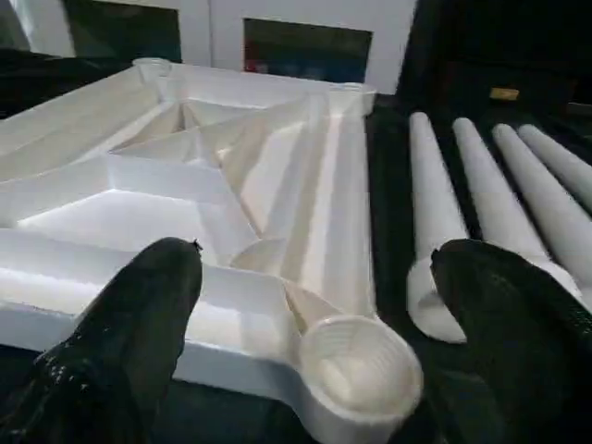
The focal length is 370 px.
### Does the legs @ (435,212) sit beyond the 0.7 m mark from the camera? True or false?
False.

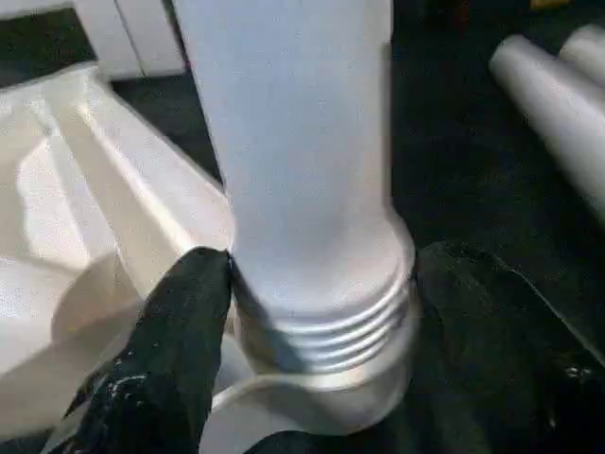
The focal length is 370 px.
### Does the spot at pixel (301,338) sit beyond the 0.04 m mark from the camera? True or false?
True.

